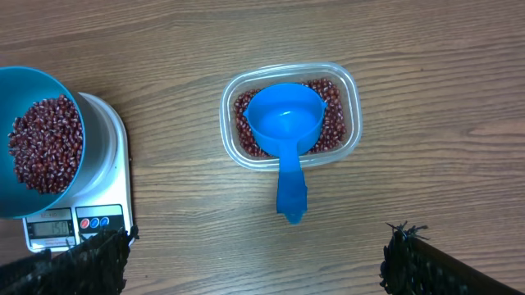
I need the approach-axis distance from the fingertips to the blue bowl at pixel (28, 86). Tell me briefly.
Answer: 25.4 cm.
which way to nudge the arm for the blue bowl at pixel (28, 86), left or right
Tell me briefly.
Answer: Left, that's it.
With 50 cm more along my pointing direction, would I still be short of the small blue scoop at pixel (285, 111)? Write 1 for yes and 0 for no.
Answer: 0
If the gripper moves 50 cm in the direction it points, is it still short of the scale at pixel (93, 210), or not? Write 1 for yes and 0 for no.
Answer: 0
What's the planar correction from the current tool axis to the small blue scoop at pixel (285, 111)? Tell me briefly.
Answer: Go 2.9 cm to the right and 2.7 cm down.
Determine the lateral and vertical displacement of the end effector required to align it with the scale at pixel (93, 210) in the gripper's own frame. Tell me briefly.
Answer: It's 23.2 cm to the left and 16.2 cm down.
